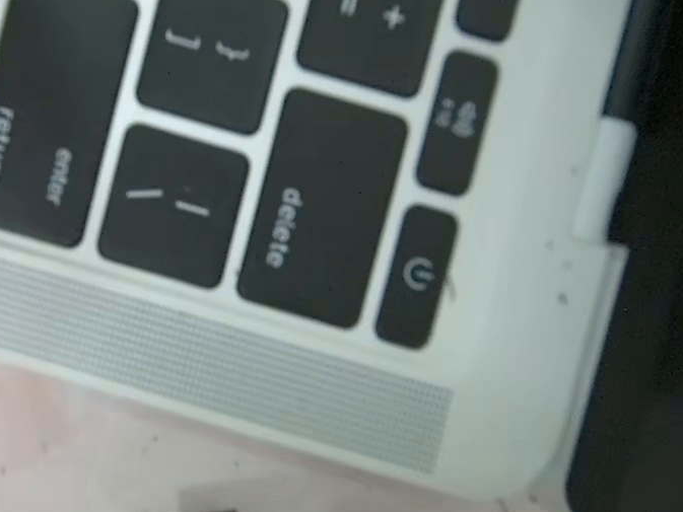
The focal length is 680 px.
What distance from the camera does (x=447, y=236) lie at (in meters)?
0.094

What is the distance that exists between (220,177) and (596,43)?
5.1 cm

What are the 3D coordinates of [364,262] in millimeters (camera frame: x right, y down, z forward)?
(2, 1, 92)

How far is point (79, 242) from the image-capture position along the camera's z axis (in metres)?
0.084

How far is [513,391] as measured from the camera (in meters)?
0.097

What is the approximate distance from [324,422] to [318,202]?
27 mm

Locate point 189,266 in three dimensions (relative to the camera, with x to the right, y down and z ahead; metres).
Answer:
(-0.020, 0.001, 0.087)

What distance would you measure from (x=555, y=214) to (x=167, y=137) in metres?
0.052

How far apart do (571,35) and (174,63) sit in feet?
0.170

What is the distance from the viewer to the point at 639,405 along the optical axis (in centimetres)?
9.3

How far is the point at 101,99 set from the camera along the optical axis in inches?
3.30

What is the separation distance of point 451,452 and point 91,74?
0.066 meters

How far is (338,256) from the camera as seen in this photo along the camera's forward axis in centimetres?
9.1

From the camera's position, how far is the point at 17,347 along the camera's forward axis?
0.084 meters

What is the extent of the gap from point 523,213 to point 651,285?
17mm

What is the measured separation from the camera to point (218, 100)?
0.087 m

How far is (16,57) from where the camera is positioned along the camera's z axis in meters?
0.081

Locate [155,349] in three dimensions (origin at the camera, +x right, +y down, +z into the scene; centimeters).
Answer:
(-2.5, 1.1, 8.7)
